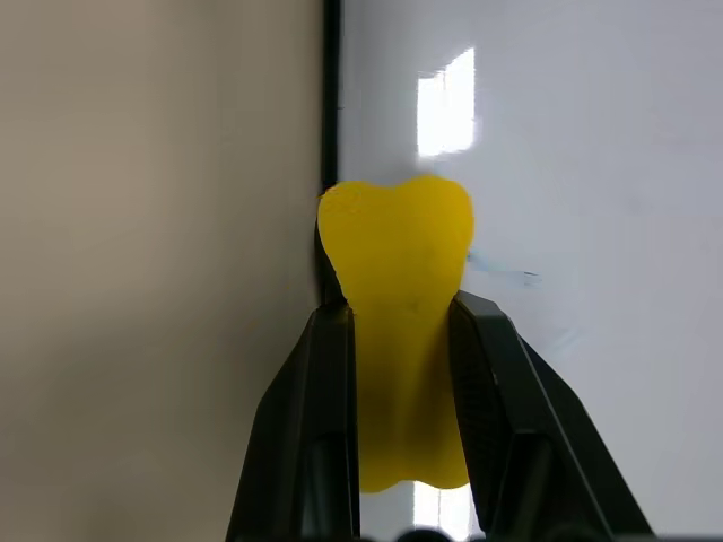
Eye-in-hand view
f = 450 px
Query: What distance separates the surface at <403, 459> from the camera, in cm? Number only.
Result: 9.0
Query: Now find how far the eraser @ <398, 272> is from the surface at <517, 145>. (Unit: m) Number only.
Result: 0.049
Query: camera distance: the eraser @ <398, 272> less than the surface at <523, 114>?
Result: Yes.
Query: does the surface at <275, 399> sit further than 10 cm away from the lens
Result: No.
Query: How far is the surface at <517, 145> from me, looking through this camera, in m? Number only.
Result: 0.109
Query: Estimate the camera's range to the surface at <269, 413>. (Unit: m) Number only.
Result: 0.066
